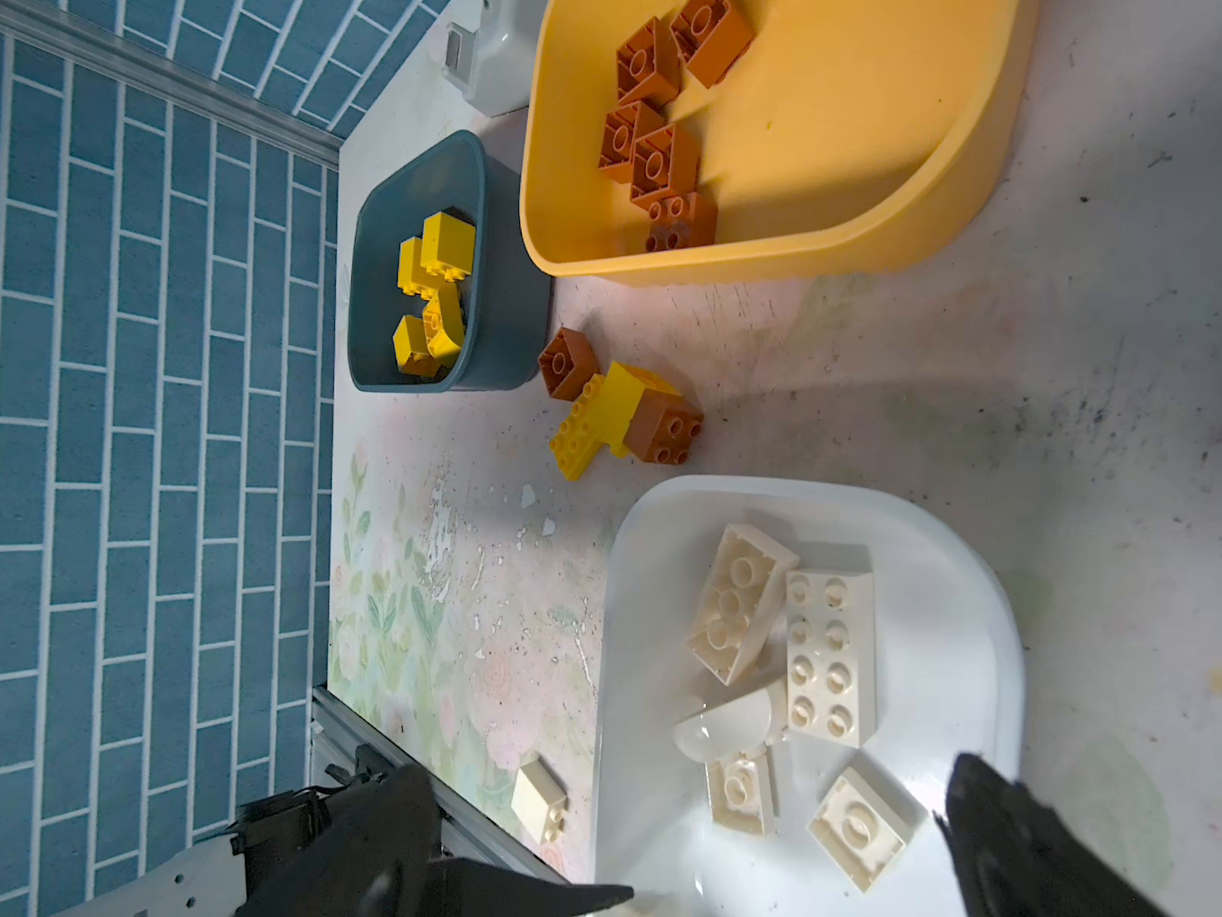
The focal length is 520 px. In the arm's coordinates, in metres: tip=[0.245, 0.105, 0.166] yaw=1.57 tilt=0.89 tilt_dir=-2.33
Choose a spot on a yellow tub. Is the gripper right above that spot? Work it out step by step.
Yellow tub: pixel (850, 127)
Spot straight below the gripper: (933, 649)
Offset right in the picture: about -0.021 m
Offset up in the picture: about 0.215 m
Picture right, in the arm's axes = (cos(yaw), sin(yaw)) = (cos(1.57), sin(1.57)) = (0.001, 1.000)
Picture up, in the arm's axes = (-sin(yaw), cos(yaw)) = (-1.000, 0.001)
Move = offset right * picture right + offset up * picture up = -0.021 * (0.001, 1.000) + 0.215 * (-1.000, 0.001) = (-0.215, -0.021) m
Goal = tip + move = (0.245, 0.105) + (-0.215, -0.021) = (0.030, 0.084) m
Length of the move = sqrt((-0.215)^2 + (-0.021)^2) = 0.216 m
Lined up (within 0.02 m)? 0.216 >= 0.02, so no
